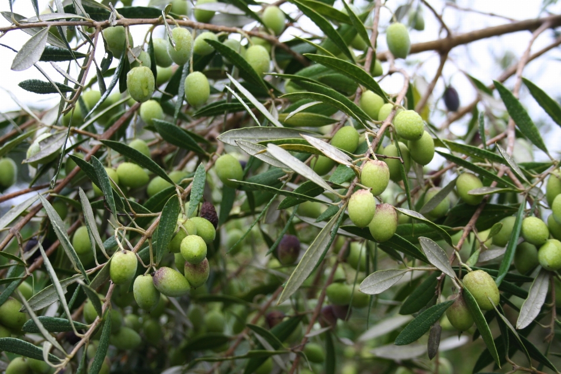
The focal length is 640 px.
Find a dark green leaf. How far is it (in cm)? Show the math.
Location: (475, 169)
Edge pixels: (436, 151), (515, 187)
Span in the image = sqrt((515 - 436)^2 + (187 - 151)^2) = 87 px
Real span: about 5.2 cm
Distance = focal length * real span / span in the image = 640 * 5.2 / 87 = 38.3 cm
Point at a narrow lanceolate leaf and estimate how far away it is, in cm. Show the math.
Location: (310, 259)
Edge pixels: (280, 303), (343, 208)
Span in the image = sqrt((343 - 280)^2 + (303 - 208)^2) = 114 px
Real span: about 5.8 cm
Distance = focal length * real span / span in the image = 640 * 5.8 / 114 = 32.6 cm
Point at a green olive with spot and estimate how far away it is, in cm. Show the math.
Location: (383, 222)
Edge pixels: (378, 242), (388, 204)
Span in the image = sqrt((388 - 378)^2 + (242 - 204)^2) = 39 px
Real span: about 2.0 cm
Distance = focal length * real span / span in the image = 640 * 2.0 / 39 = 32.8 cm
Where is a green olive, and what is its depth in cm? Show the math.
Location: (482, 288)
Edge pixels: (470, 272), (492, 308)
Span in the image = sqrt((492 - 470)^2 + (308 - 272)^2) = 42 px
Real span: about 2.3 cm
Distance = focal length * real span / span in the image = 640 * 2.3 / 42 = 35.0 cm
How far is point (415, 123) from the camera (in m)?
0.347
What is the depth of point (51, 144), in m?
0.422
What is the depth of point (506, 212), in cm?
41.5
